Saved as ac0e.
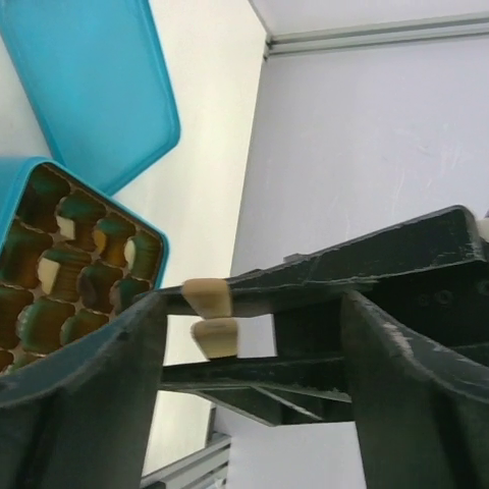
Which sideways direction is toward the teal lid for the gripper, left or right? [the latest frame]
left
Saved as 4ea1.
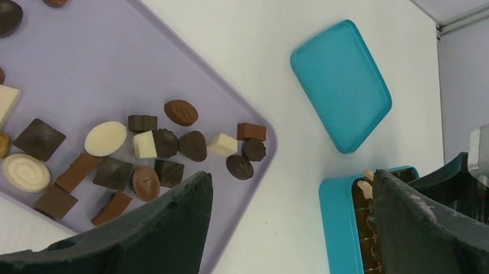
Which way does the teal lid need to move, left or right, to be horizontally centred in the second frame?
left
